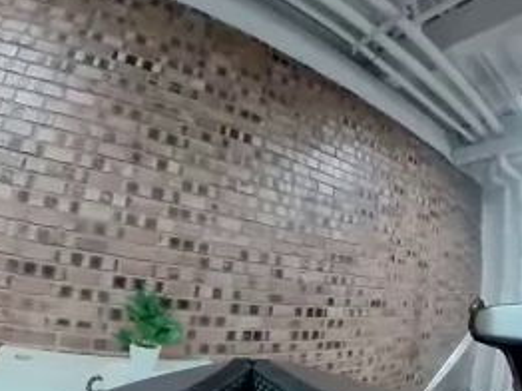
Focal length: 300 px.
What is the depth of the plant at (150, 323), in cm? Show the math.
Real size: about 18.1 cm
Edge pixels: (150, 294), (150, 346)
Apparent size = 346 - 294 = 52 px
Distance from the camera = focal length * real size / apparent size = 300 * 18.1 / 52 = 104.4 cm
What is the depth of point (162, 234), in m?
1.164
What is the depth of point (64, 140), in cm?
100.5
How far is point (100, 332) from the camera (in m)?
1.013
